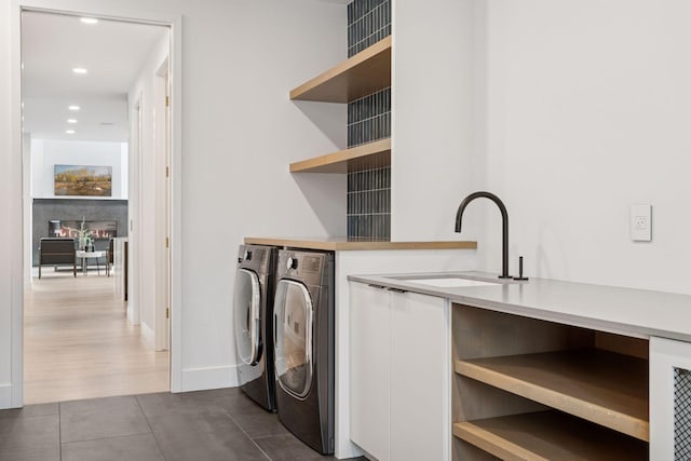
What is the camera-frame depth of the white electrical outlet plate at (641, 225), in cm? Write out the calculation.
Edges: (641, 204), (641, 242)
Real span across the line of sight ≈ 12.4 cm
Apparent span = 242 - 204 = 38 px
Focal length ≈ 680 px
Depth = focal length × real span / apparent span = 680 × 12.4 / 38 = 221.9 cm
